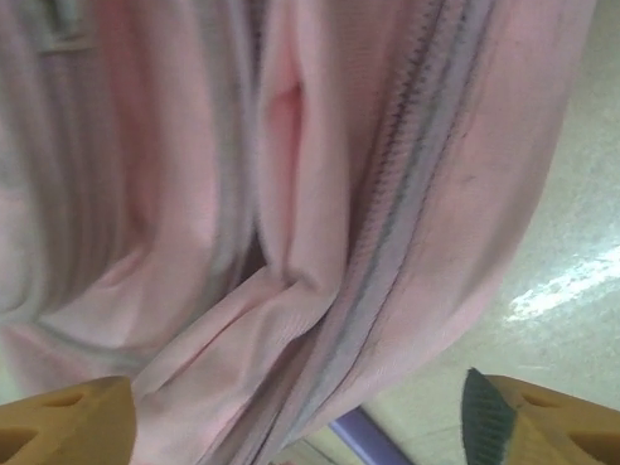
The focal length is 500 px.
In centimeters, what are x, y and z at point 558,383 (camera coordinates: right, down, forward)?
(8.7, 5.3, 17.6)

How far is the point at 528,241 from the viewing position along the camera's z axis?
0.152 metres

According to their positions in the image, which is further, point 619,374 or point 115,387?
point 619,374

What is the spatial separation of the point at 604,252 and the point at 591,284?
0.47 inches

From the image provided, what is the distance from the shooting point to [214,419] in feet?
0.354

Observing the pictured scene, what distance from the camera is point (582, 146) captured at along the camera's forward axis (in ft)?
0.423

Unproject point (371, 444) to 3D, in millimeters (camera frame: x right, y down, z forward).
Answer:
(29, 101, 239)

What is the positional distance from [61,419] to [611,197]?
137 mm

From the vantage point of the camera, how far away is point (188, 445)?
0.115m

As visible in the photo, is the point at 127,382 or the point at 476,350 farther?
the point at 476,350

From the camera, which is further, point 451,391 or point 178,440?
point 451,391

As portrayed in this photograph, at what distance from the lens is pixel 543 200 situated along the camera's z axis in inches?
5.60

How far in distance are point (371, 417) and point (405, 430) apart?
17mm

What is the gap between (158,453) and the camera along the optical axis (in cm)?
12.1

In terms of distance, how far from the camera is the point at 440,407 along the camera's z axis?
0.705 feet

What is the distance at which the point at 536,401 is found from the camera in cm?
8.1

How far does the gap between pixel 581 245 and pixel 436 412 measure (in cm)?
10.8

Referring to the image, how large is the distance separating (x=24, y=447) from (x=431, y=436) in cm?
19.9

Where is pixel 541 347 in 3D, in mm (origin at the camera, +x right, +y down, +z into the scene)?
(79, 39, 171)

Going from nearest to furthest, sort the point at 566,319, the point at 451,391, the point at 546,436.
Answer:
the point at 546,436 < the point at 566,319 < the point at 451,391

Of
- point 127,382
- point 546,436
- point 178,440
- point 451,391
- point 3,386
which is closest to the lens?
point 546,436

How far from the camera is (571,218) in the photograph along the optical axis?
0.141 meters

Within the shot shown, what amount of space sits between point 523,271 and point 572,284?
0.014 metres
